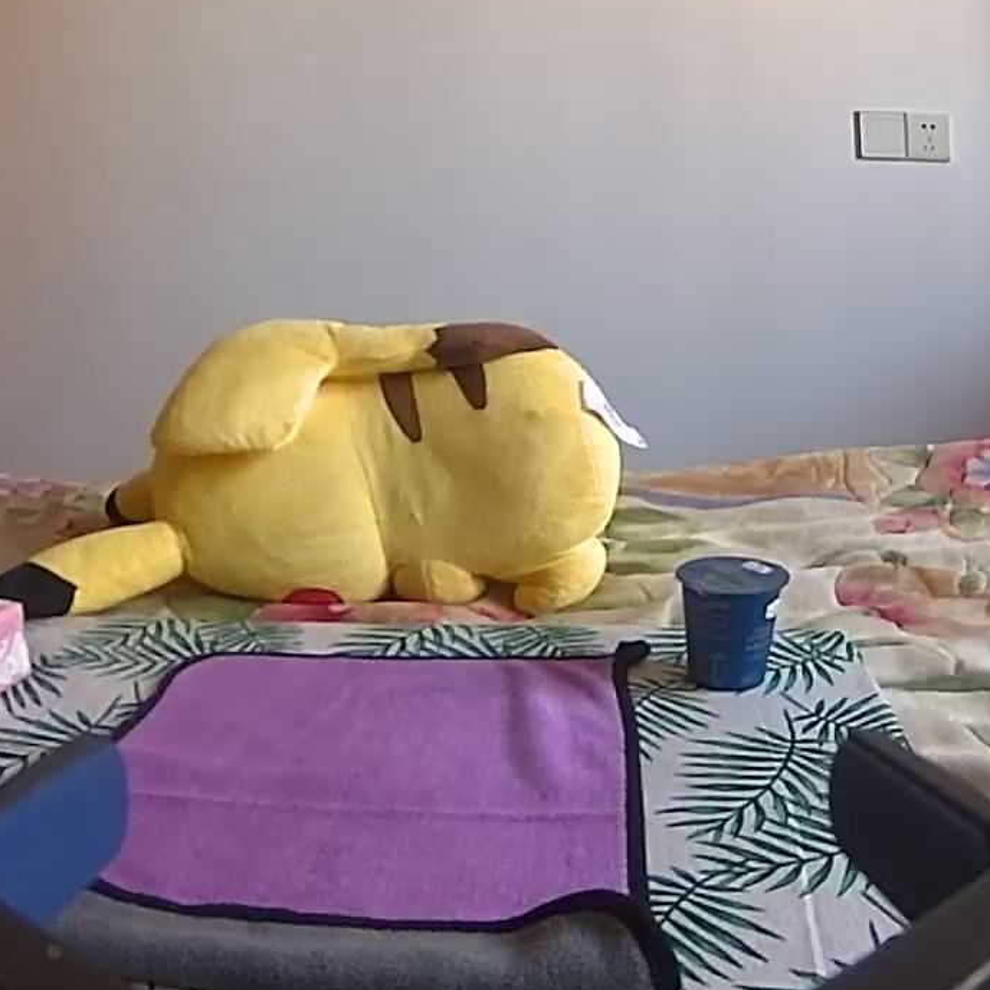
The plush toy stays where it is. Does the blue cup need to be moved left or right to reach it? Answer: Left.
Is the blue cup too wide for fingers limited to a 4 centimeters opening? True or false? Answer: True.
